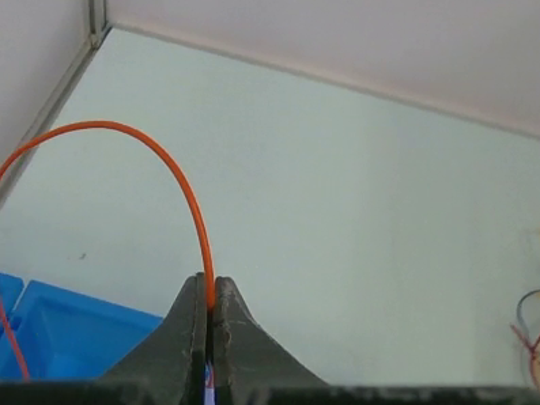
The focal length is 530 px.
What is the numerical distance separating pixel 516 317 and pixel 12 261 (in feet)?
1.754

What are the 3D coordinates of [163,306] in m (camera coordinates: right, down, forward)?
(-0.105, 0.103, 0.513)

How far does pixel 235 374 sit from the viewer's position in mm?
81

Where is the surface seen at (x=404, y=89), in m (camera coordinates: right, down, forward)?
(0.190, -0.162, 0.790)

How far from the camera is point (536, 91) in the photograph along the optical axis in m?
0.764

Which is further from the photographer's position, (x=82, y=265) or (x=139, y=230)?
(x=139, y=230)

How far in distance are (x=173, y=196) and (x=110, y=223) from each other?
0.079 m

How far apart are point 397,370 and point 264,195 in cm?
24.0

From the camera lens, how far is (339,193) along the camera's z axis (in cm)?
65.2

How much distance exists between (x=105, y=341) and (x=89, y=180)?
0.233m

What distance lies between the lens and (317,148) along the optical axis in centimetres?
69.2

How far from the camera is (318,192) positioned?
64.7 centimetres

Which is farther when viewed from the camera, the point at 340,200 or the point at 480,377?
the point at 340,200

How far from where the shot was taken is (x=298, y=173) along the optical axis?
65.9cm

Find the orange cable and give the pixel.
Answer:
[119,127]

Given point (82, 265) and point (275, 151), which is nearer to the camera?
point (82, 265)

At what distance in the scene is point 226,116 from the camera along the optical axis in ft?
2.276

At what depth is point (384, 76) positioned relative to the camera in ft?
2.561
